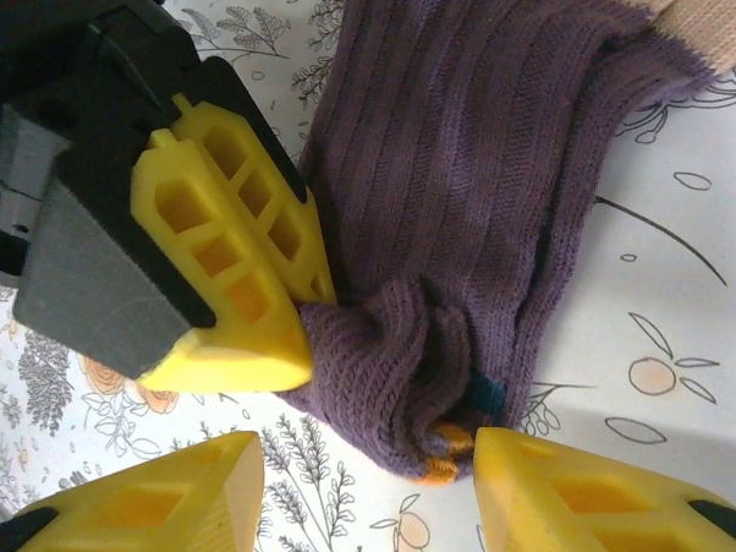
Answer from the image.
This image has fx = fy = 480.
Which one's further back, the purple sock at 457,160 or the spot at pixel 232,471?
The purple sock at 457,160.

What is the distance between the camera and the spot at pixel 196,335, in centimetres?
8.7 cm.

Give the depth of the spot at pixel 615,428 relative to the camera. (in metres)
0.105 m.

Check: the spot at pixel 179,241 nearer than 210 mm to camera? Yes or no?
Yes.

